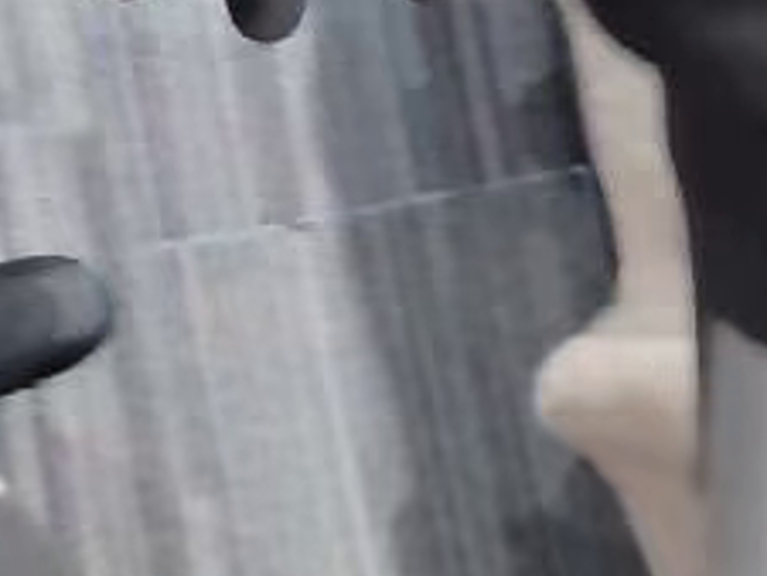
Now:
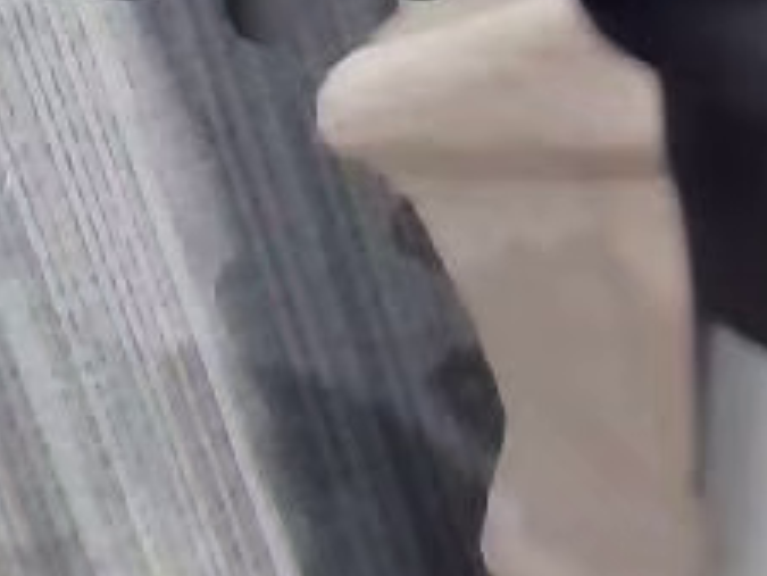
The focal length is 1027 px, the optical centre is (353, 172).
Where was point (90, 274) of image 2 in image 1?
[273, 502]
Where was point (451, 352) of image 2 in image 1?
out of view
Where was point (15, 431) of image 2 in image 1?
out of view
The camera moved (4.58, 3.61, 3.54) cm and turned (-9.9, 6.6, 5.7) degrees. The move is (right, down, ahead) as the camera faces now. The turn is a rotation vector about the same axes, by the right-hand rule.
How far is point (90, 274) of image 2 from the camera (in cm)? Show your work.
Match in image 1: (273, 502)
Lens distortion: small
With the camera's turn undone = (273, 502) rotated by (9.9, -6.6, -5.7) degrees = (182, 330)
Parallax in x = 182 - 90 = 92 px
Pixels from centre = 182 - 353 = -171 px
Depth = (focal length * move right - pixels from centre * move ahead) / parallax = (1027 * 4.58 - (-171) * 3.54) / 92 = (4703.66 - (-605.34)) / 92 = 5309 / 92 = 57.7 cm
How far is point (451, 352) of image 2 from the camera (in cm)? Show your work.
Match in image 1: out of view, so can't triangulate
Depth by eye ≈ 65.5 cm
